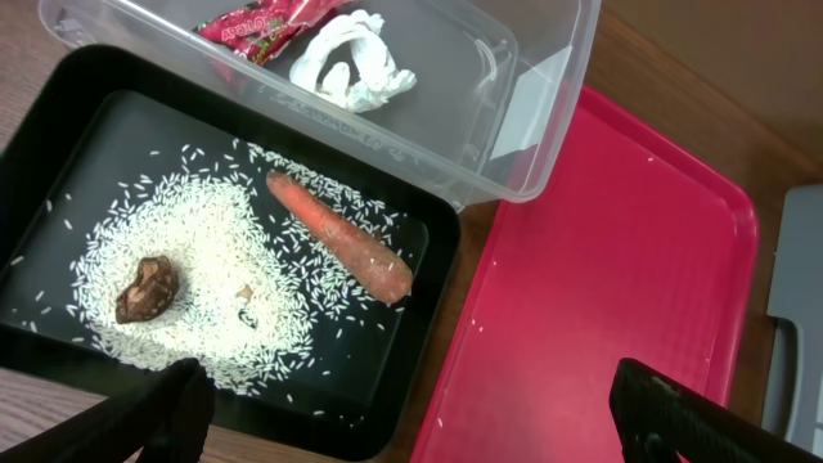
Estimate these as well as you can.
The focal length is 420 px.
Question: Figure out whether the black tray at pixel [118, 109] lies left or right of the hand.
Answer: left

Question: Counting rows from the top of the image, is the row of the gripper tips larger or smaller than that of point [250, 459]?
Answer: smaller

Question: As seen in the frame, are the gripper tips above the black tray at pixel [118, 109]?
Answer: no

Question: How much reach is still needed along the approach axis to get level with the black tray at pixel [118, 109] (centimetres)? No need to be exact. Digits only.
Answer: 22

